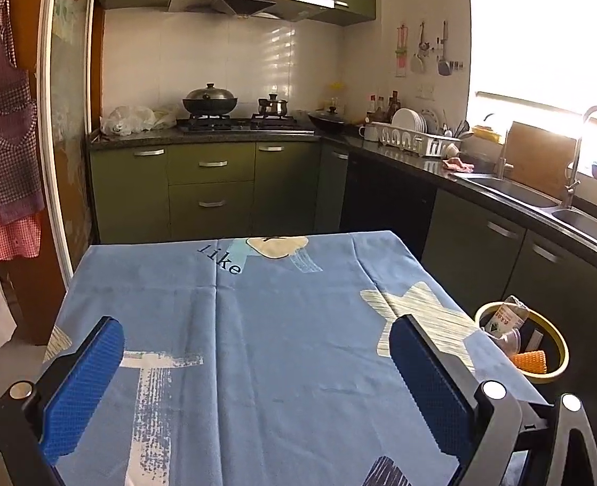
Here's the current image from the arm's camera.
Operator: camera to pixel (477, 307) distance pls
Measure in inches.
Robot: ~39.3 in
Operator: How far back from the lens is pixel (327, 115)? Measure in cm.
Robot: ~194.0 cm
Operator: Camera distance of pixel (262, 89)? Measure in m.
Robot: ~2.033 m
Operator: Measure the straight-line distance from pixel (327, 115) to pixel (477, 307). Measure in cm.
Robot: ~144.8 cm
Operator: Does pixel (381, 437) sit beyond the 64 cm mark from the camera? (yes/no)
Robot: No
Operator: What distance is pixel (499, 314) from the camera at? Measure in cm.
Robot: ~56.4 cm
